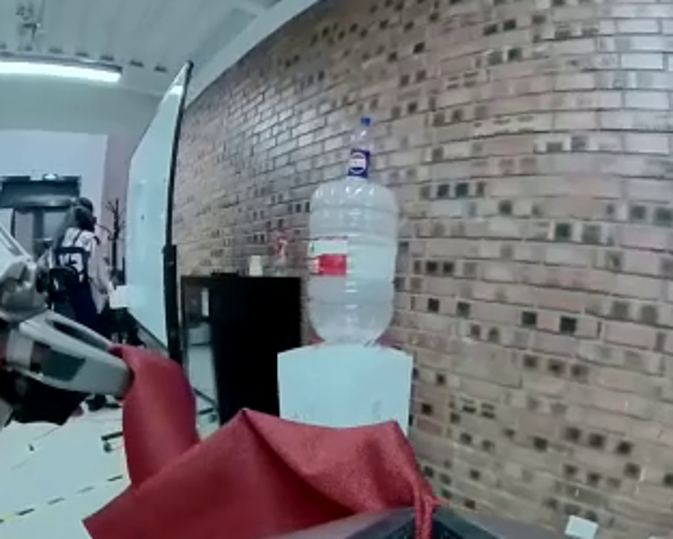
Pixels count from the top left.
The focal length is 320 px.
<question>Which of the spot at (216, 321) and the spot at (592, 394) is at the greater distance from the camera? Reply in plain English.</question>
<answer>Between the spot at (216, 321) and the spot at (592, 394), the one lying at greater depth is the spot at (216, 321).</answer>
<question>Could you estimate how far the spot at (246, 166) is from the camera? Reply in plain English.</question>
<answer>The distance between the lens and the spot at (246, 166) is 191.5 cm.</answer>
<question>Compute the norm of the vector from the spot at (299, 323) to the spot at (418, 84). Reply in plain English.</question>
<answer>From the spot at (299, 323) to the spot at (418, 84) it is 105.1 cm.</answer>
<question>distance camera the spot at (437, 421)
Reply in plain English.</question>
<answer>The depth of the spot at (437, 421) is 95.5 cm.</answer>
<question>Distance of the spot at (299, 323) from the lens? Reply in plain English.</question>
<answer>The range from the camera to the spot at (299, 323) is 147.7 cm.</answer>
<question>What's the as-the-crow-flies distance from the spot at (246, 166) to the spot at (216, 321)? Reply in plain English.</question>
<answer>The spot at (246, 166) and the spot at (216, 321) are 103.4 cm apart.</answer>
